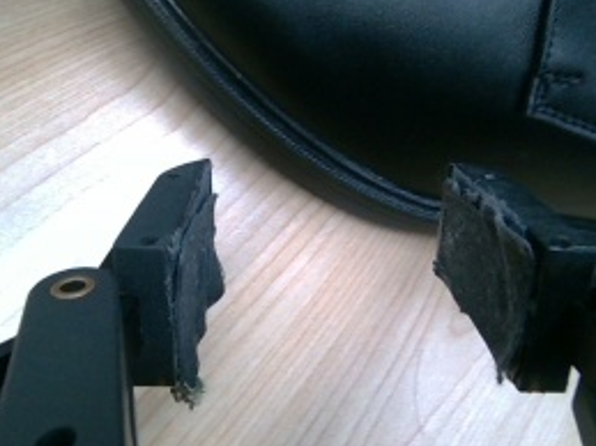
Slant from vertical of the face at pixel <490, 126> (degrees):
27
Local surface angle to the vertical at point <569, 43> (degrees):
50
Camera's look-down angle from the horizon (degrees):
62
